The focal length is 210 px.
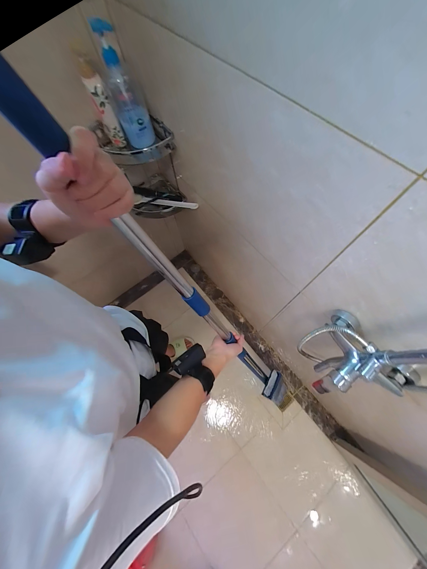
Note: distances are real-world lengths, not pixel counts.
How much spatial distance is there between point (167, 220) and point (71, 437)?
95.6cm

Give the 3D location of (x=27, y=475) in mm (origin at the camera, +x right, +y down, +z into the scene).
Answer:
(-133, 137, 148)

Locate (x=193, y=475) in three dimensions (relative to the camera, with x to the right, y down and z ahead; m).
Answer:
(-0.098, 0.952, 1.028)

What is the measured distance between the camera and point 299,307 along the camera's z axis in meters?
0.66

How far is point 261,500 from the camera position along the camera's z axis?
1009mm

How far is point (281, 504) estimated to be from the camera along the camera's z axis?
3.294 feet

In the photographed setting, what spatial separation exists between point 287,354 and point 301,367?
0.10 meters

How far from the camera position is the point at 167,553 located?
933 millimetres

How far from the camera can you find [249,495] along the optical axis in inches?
40.03

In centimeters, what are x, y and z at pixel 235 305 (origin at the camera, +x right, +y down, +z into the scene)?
(14.4, 13.4, 132.6)

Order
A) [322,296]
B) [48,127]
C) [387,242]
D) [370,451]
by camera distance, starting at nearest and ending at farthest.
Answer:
1. [48,127]
2. [387,242]
3. [322,296]
4. [370,451]

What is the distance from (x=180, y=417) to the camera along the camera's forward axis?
0.34 m

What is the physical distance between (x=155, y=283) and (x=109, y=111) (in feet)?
3.07

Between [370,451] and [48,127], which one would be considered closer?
[48,127]

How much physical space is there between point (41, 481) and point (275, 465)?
125.4cm

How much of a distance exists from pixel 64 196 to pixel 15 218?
0.430 ft

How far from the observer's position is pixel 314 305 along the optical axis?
0.59m

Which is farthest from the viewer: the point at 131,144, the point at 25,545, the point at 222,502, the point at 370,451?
the point at 222,502

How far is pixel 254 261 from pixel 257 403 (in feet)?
2.74

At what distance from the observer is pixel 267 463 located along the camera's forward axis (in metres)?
1.05

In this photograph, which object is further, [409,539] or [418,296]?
[409,539]

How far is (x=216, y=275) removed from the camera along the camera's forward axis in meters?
1.35

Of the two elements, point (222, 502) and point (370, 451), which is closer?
point (370, 451)
